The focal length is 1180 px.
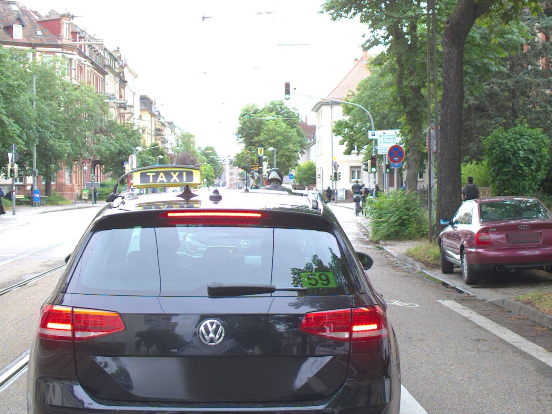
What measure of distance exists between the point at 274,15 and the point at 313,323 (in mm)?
23546

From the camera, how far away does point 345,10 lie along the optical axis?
35.7 m

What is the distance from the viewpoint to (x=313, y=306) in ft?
16.4

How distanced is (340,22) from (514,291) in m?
21.0

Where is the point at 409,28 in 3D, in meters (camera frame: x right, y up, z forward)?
(3.92, 5.21, 34.80)

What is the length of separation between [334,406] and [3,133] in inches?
2895

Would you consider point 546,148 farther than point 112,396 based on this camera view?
Yes

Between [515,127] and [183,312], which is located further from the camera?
[515,127]

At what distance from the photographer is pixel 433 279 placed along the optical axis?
20.9 metres

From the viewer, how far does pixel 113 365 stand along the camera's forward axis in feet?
16.2

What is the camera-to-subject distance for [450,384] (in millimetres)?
9428

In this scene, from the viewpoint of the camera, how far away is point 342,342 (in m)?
5.08

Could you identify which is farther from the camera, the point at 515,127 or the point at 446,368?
the point at 515,127

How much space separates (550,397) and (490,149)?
3383 cm

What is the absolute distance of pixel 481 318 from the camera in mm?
14627

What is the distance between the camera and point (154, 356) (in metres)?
4.99

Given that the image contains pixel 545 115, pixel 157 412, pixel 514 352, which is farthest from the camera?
pixel 545 115

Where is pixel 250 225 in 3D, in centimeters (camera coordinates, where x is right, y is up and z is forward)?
(-11, -8, 539)

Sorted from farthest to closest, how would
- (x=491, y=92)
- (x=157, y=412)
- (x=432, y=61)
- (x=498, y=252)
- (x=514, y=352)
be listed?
(x=491, y=92) > (x=432, y=61) > (x=498, y=252) > (x=514, y=352) > (x=157, y=412)

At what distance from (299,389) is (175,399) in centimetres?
52

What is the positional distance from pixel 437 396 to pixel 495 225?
412 inches

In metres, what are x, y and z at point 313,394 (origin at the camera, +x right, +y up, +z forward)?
(0.16, -0.79, 4.99)

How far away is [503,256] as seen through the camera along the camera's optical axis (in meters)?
18.6
